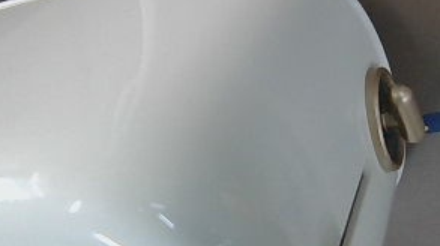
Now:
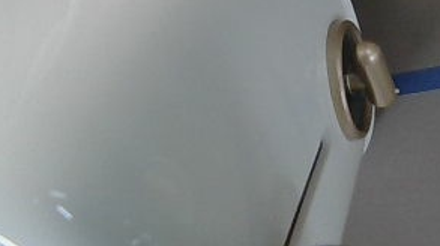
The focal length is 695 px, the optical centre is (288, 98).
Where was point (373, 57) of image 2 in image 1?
[405, 99]
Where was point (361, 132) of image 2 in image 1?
[395, 165]
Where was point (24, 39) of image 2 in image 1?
[122, 87]
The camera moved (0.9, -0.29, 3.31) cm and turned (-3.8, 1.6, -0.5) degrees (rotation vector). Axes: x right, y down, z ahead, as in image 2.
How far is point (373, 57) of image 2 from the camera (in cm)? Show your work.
Match in image 1: (405, 99)
Lens distortion: small
With the camera's turn undone = (405, 99) rotated by (3.8, -1.6, 0.5) degrees = (386, 54)
Shift in x = 386 − 373 = 13 px
Pixels from centre = 386 − 288 = 98 px
Depth = (focal length × move right − pixels from centre × move ahead) / shift = (695 × 0.9 − 98 × 3.31) / 13 = (625.5 − 324.38) / 13 = 301.12 / 13 = 23.2 cm
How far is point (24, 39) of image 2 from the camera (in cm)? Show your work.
Match in image 1: (122, 87)
Lens distortion: small
With the camera's turn undone = (122, 87) rotated by (3.8, -1.6, 0.5) degrees = (101, 39)
Shift in x = 101 − 24 = 77 px
Pixels from centre = 101 − 288 = -187 px
Depth = (focal length × move right − pixels from centre × move ahead) / shift = (695 × 0.9 − (-187) × 3.31) / 77 = (625.5 − (-618.97)) / 77 = 1244.47 / 77 = 16.2 cm
